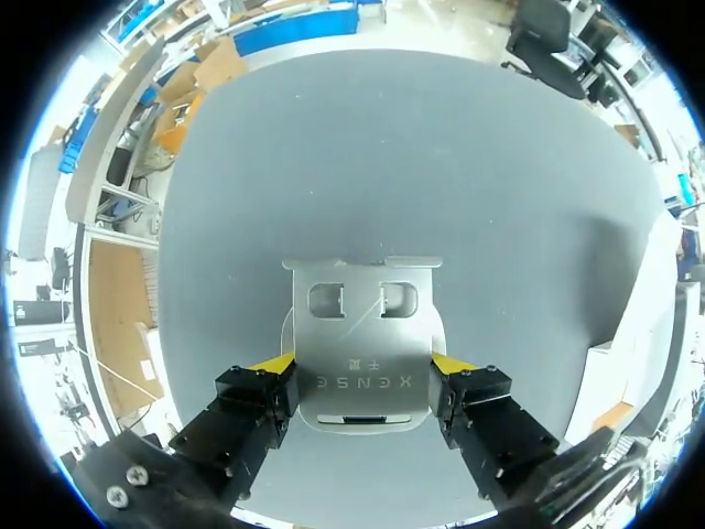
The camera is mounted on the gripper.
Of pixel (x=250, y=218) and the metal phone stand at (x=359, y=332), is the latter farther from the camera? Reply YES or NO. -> NO
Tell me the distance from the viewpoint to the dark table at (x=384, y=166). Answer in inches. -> 8 in.
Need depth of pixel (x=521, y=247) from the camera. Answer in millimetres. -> I'd estimate 193 mm.
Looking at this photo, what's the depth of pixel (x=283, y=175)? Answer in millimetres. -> 209 mm.
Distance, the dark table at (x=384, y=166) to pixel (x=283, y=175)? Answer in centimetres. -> Just about 10 cm.
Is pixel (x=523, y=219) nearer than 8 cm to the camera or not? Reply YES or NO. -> NO
